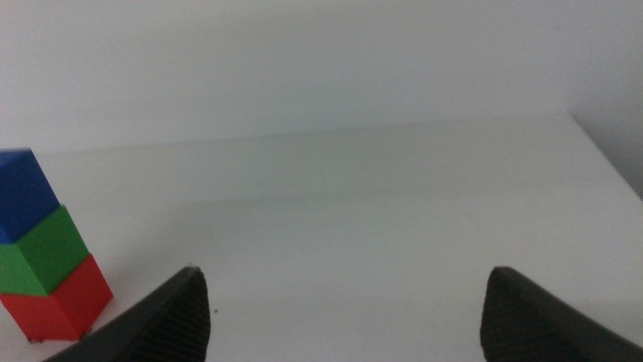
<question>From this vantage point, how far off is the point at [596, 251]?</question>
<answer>379 millimeters.</answer>
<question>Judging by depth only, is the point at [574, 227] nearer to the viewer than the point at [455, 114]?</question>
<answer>Yes.</answer>
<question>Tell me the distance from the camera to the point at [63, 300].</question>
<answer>351 millimeters.</answer>
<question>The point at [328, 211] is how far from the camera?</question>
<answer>468 millimeters.</answer>
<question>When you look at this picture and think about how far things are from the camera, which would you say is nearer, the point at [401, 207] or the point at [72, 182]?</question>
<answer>The point at [401, 207].</answer>
